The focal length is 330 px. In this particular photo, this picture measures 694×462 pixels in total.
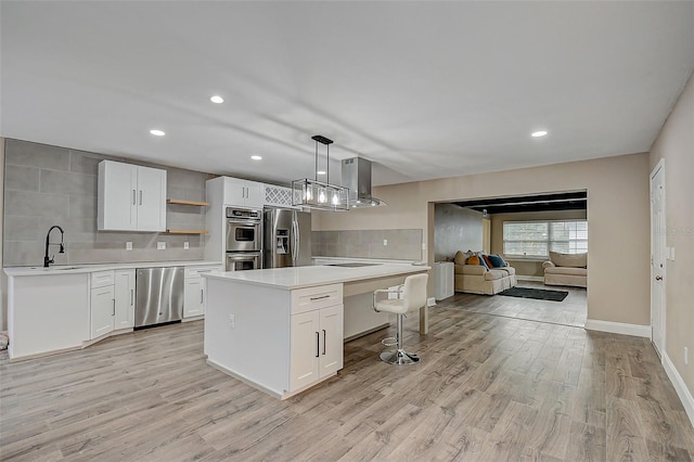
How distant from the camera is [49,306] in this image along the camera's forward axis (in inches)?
137

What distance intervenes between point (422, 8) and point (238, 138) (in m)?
2.72

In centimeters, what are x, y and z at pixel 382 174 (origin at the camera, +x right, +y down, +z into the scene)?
(61, -99, 578)

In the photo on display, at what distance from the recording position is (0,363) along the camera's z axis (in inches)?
127

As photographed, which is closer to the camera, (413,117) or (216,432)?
(216,432)

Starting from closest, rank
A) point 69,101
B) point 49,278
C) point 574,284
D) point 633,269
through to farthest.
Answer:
point 69,101
point 49,278
point 633,269
point 574,284

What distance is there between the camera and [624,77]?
238 centimetres

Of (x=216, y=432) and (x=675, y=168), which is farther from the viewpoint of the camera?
(x=675, y=168)

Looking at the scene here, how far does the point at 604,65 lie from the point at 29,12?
11.2 feet

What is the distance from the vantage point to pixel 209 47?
2.04 metres

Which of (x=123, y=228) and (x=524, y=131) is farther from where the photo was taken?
(x=123, y=228)

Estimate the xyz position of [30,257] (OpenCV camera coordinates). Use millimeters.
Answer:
(-3808, 320, 4012)

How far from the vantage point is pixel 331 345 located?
296 cm

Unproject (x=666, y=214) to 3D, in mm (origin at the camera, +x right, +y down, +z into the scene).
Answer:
(3031, -160, 3160)

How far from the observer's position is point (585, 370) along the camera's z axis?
3.15 metres

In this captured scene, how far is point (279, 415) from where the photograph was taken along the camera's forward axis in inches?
91.4

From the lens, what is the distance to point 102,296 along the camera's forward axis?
3979 millimetres

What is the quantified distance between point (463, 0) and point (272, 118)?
2048 millimetres

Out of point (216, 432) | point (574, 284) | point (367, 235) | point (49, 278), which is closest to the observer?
point (216, 432)

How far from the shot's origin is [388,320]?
4.83 meters

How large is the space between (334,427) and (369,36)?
2.43 metres

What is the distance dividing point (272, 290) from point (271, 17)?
6.17 ft

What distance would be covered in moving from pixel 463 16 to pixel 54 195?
197 inches
